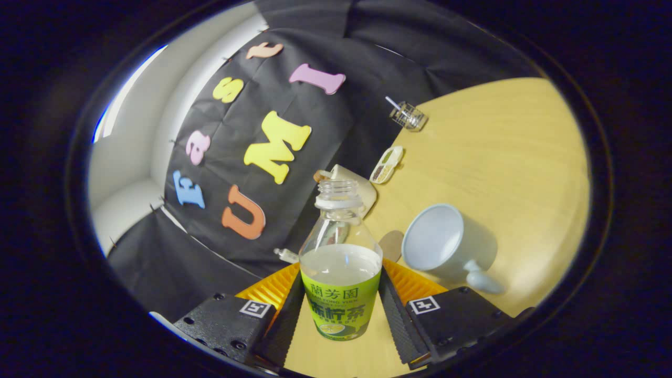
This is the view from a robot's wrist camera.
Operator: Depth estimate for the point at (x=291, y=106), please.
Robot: About 72.9cm.
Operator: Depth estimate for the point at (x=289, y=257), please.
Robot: About 62.4cm.
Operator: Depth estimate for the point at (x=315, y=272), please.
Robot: About 9.9cm.
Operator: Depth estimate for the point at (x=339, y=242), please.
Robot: About 10.6cm.
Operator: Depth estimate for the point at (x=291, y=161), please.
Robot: About 80.2cm.
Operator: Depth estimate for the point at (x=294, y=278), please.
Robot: About 10.6cm.
